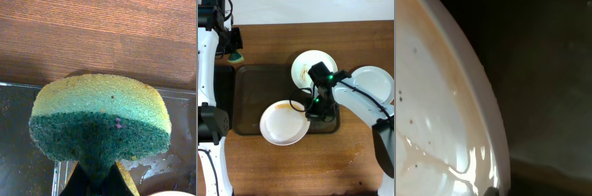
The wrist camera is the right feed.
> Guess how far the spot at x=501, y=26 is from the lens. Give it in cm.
11.1 cm
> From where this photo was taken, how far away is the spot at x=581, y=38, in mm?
100 mm
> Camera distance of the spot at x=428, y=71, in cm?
11.9 cm
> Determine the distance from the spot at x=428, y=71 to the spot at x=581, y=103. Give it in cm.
7.0 cm
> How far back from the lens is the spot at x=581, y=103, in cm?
11.3 cm
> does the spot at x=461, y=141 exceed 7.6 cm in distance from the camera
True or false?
True
